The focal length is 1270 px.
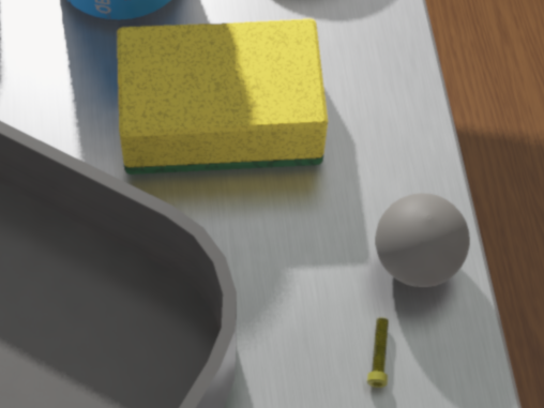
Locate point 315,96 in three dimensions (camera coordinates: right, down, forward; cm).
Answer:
(2.0, -5.0, 59.7)

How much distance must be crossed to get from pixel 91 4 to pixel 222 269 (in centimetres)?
18.9

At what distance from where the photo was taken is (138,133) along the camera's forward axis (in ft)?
1.921

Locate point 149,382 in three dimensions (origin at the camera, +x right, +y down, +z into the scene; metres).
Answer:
(-0.054, 0.079, 0.560)

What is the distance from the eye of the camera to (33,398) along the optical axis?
554 mm

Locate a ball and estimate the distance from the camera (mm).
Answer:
(422, 240), 557 mm

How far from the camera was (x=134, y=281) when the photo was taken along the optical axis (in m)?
0.584

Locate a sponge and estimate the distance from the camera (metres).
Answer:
(221,96), 0.596 metres

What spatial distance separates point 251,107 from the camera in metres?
0.593

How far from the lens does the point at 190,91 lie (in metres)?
0.597

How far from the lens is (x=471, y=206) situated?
2.014 ft

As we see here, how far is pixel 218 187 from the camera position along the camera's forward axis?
614 mm

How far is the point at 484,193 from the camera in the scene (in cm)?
147.4

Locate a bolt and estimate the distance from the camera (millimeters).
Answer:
(379, 354), 565 millimeters
